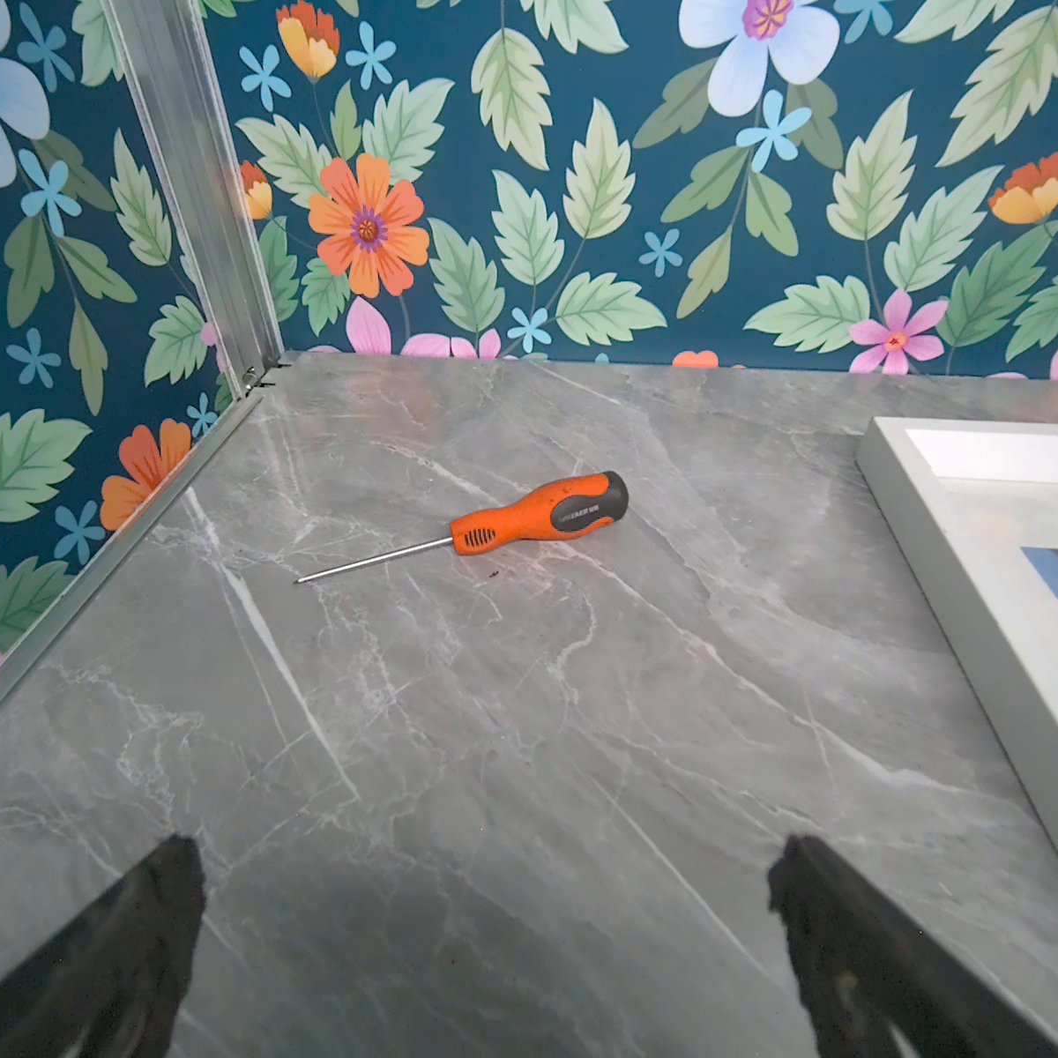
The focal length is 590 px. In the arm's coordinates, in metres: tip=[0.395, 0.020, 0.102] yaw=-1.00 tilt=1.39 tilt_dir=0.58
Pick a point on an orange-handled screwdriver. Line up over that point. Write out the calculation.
Orange-handled screwdriver: pixel (567, 509)
Going straight down, the gripper lands at: (505, 1052)
Offset right in the picture ≈ 0.033 m
Offset up in the picture ≈ 0.186 m
Picture right, in the arm's axes = (cos(yaw), sin(yaw)) = (cos(-1.00), sin(-1.00)) = (0.540, -0.841)
Picture up, in the arm's axes = (-sin(yaw), cos(yaw)) = (0.841, 0.540)
Move = offset right × picture right + offset up × picture up = 0.033 × (0.540, -0.841) + 0.186 × (0.841, 0.540) = (0.174, 0.073) m
Target = tip + move = (0.395, 0.020) + (0.174, 0.073) = (0.569, 0.093) m
Distance to move = √(0.174² + 0.073²) = 0.189 m
Lined up already (within 0.02 m)? 0.189 ≥ 0.02, so no
